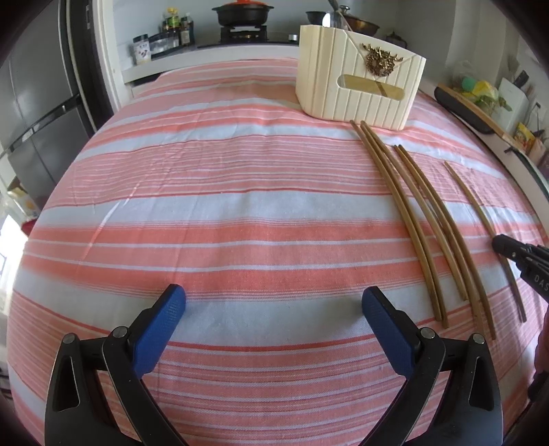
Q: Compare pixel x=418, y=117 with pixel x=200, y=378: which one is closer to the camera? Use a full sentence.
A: Of pixel x=418, y=117 and pixel x=200, y=378, the camera is closer to pixel x=200, y=378.
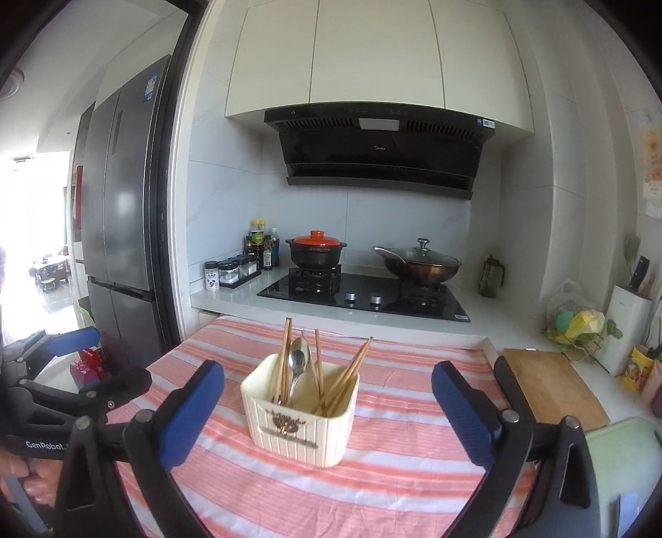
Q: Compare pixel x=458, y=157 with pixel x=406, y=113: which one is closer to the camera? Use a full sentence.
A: Of pixel x=458, y=157 and pixel x=406, y=113, the camera is closer to pixel x=406, y=113.
